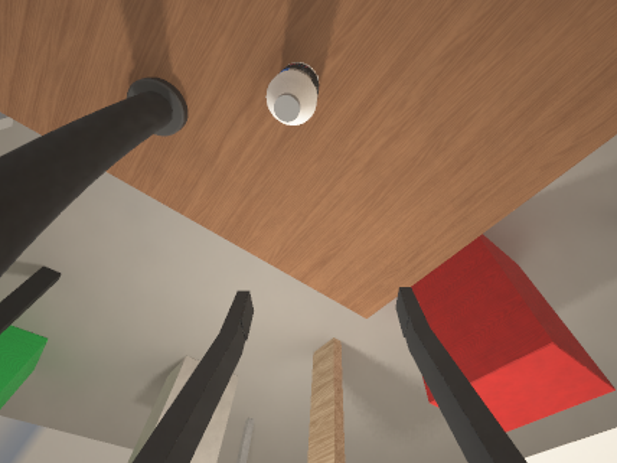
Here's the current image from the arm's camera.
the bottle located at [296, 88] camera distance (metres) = 0.36
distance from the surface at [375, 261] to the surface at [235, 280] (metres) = 1.45
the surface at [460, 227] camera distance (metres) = 0.62
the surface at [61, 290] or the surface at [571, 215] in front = surface at [571, 215]
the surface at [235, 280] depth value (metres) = 1.98
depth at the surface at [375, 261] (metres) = 0.69
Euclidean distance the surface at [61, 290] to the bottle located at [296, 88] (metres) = 2.46
